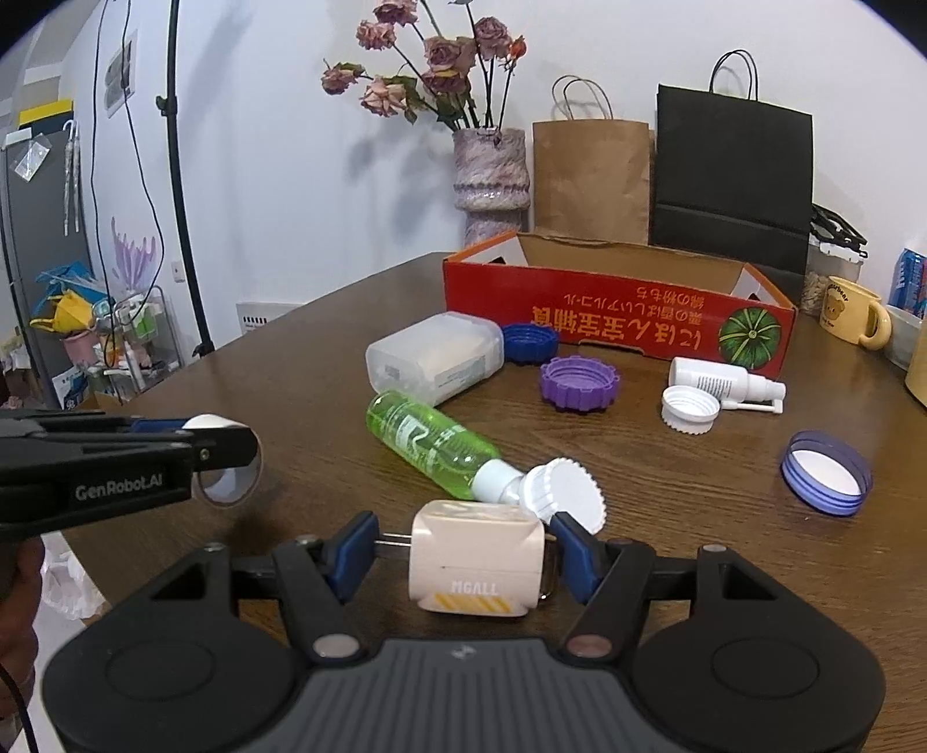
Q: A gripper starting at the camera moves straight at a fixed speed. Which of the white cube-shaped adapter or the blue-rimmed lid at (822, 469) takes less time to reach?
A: The white cube-shaped adapter
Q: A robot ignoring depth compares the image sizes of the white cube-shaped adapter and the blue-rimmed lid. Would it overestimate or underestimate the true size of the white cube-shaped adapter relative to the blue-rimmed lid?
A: Overestimate
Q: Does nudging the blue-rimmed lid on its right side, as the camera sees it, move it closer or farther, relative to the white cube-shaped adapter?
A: Closer
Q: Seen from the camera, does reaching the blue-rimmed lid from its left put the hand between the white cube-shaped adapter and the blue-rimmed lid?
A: Yes
